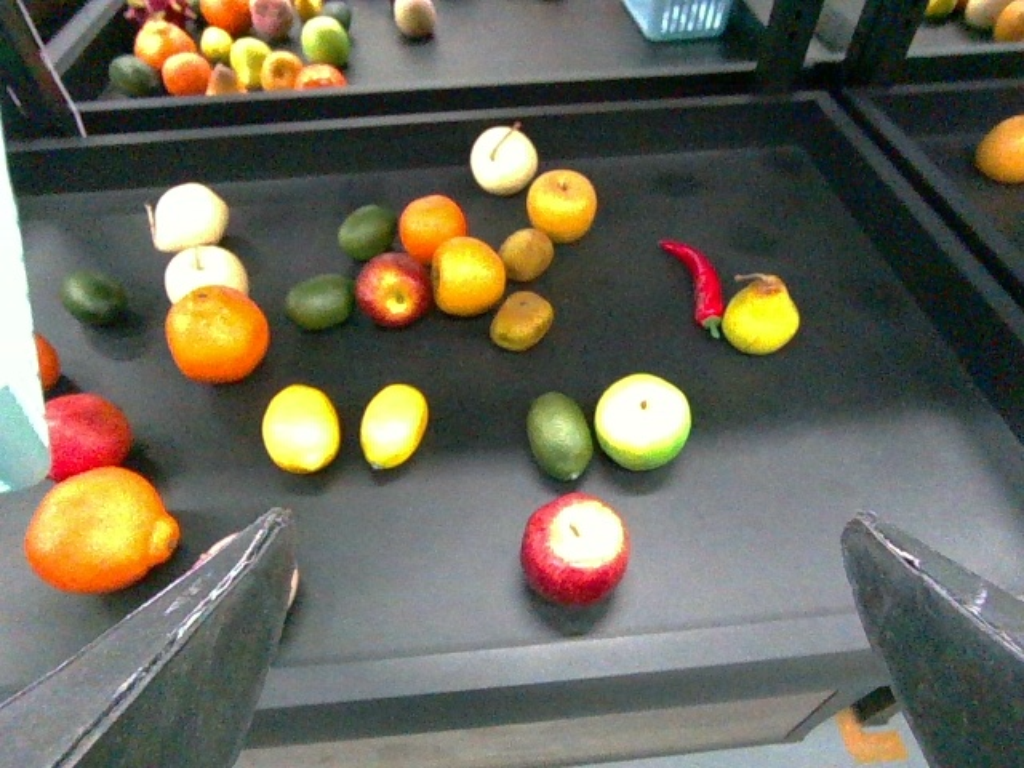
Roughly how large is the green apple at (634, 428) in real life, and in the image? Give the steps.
True size ≈ 8.5 cm
Edge pixels: (608, 455), (676, 387)
Apparent size = √((676 − 608)² + (455 − 387)²) = 96 px
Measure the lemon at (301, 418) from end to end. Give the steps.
True size ≈ 8.1 cm
Edge pixels: (301, 384), (301, 472)
Apparent size = 472 − 384 = 88 px
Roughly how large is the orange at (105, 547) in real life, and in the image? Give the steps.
True size ≈ 9.9 cm
Edge pixels: (62, 480), (130, 585)
Apparent size = √((130 − 62)² + (585 − 480)²) = 125 px
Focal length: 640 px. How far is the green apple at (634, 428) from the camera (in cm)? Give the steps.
Distance from the camera = focal length × true size ÷ apparent size = 640 × 8.5 ÷ 96 = 56.7 cm
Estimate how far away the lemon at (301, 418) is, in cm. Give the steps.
Distance from the camera = focal length × true size ÷ apparent size = 640 × 8.1 ÷ 88 = 58.9 cm
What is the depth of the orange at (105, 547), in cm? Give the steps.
Distance from the camera = focal length × true size ÷ apparent size = 640 × 9.9 ÷ 125 = 50.7 cm
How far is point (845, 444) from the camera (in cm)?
59.9
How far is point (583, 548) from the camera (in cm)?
46.5
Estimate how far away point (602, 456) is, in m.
0.59
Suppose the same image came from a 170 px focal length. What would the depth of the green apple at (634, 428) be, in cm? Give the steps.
Distance from the camera = focal length × true size ÷ apparent size = 170 × 8.5 ÷ 96 = 15.1 cm
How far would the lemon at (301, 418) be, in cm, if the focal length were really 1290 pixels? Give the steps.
Distance from the camera = focal length × true size ÷ apparent size = 1290 × 8.1 ÷ 88 = 118.7 cm
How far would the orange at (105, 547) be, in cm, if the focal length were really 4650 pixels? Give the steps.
Distance from the camera = focal length × true size ÷ apparent size = 4650 × 9.9 ÷ 125 = 368.3 cm
